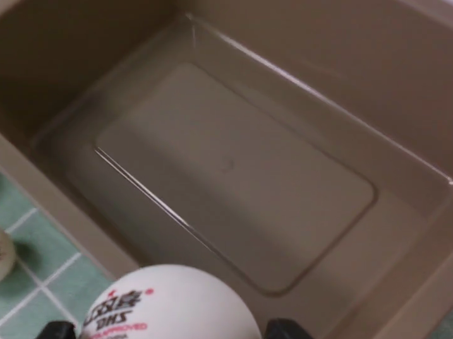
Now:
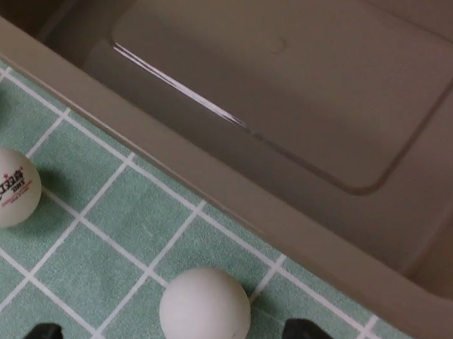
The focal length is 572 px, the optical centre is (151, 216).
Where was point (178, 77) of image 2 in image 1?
[142, 181]
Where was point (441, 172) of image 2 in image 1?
[341, 286]
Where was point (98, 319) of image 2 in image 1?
out of view
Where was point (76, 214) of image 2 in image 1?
[39, 283]
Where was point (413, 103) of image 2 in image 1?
[326, 227]
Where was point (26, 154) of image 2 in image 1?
[7, 229]
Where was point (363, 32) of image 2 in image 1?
[295, 163]
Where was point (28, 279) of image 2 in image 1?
out of view
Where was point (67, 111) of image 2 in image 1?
hidden
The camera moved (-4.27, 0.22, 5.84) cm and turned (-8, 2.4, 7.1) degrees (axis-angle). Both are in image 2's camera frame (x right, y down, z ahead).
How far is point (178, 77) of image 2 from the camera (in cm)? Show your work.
In image 1: (142, 181)
Lens distortion: small
Without the rotation = (142, 181) rotated by (8, -2.4, -7.1) degrees = (108, 103)
Shift in x = 108 - 178 = -70 px
Pixels from centre = 108 - 151 = -43 px
Depth = (focal length * move right - pixels from centre * move ahead) / shift = (572 * (-4.27) - (-43) * 5.84) / (-70) = (-2442.44 - (-251.12)) / (-70) = -2191.32 / (-70) = 31.3 cm
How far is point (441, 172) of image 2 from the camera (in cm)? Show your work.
In image 1: (341, 286)
Lens distortion: small
Without the rotation = (341, 286) rotated by (8, -2.4, -7.1) degrees = (316, 184)
Shift in x = 316 - 441 = -125 px
Pixels from centre = 316 - 151 = 165 px
Depth = (focal length * move right - pixels from centre * move ahead) / shift = (572 * (-4.27) - 165 * 5.84) / (-125) = (-2442.44 - 963.6) / (-125) = -3406.04 / (-125) = 27.2 cm
